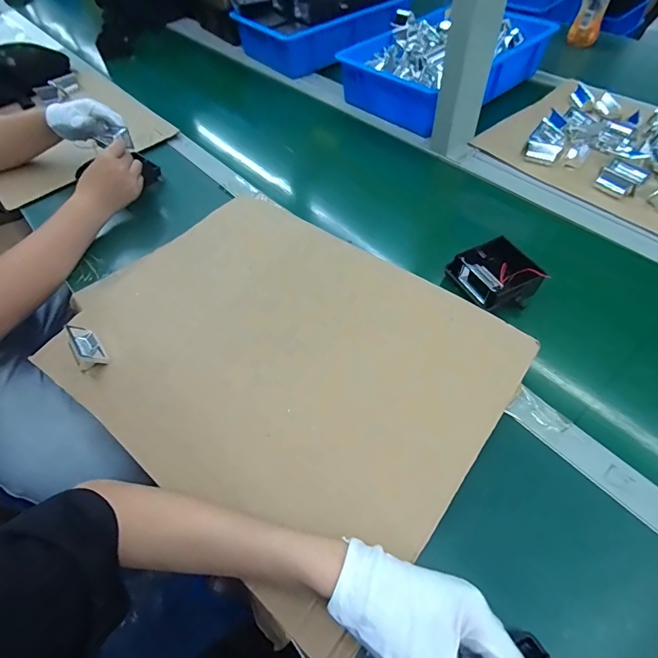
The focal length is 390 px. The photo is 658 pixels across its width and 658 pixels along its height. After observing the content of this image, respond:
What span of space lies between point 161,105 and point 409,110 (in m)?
0.943

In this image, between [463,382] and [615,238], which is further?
[615,238]

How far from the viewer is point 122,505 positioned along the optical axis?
0.336 meters

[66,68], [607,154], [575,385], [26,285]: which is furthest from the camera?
[66,68]

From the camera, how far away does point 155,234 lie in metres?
0.692

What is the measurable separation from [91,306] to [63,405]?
0.222 m

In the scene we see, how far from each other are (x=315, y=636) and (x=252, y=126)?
1.467 m

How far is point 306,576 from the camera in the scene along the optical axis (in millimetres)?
296

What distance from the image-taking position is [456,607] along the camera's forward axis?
256 mm

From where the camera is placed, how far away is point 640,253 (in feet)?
1.859

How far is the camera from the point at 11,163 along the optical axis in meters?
0.796

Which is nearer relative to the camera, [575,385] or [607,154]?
[575,385]

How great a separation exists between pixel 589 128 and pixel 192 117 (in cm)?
116.9

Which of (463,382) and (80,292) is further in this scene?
(80,292)

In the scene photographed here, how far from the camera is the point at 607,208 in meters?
0.616

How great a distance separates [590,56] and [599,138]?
0.454 m

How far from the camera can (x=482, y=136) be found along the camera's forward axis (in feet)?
2.375

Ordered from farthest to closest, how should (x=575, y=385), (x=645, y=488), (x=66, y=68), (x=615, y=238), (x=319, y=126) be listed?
(x=319, y=126) > (x=66, y=68) > (x=615, y=238) > (x=575, y=385) > (x=645, y=488)

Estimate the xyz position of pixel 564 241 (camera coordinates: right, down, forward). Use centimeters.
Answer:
(38.2, -14.2, 62.7)

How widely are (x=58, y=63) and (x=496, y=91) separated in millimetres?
1081

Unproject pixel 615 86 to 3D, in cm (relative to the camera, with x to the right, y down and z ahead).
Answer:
(71.0, -60.0, 95.7)

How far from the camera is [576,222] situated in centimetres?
61.6

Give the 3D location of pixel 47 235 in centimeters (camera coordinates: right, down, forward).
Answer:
(-40.7, -13.5, 56.0)
